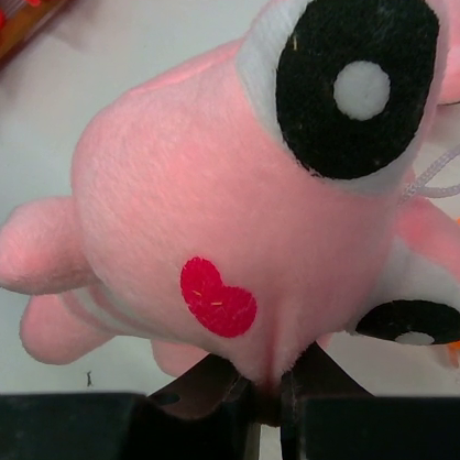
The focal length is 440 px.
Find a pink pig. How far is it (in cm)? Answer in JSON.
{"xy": [236, 226], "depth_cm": 8.2}
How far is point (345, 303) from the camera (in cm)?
9.8
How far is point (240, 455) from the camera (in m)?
0.065
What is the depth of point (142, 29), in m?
0.443
